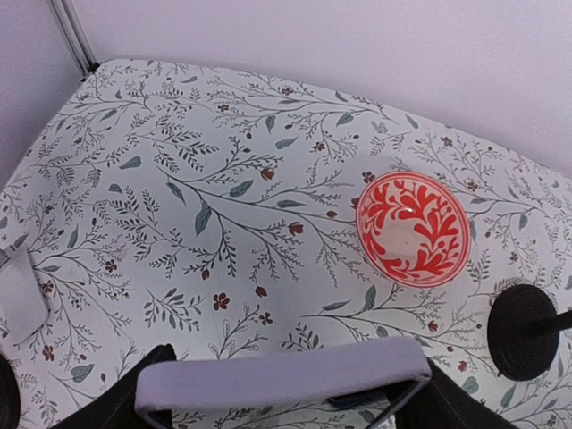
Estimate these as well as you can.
the point at 398,190 vs the point at 301,35, which is further away
Answer: the point at 301,35
In three-dimensional space, how far apart are the point at 140,276 and the point at 248,135?
Answer: around 21.0 centimetres
What is the distance between the camera and the point at 140,276?
Answer: around 28.3 centimetres
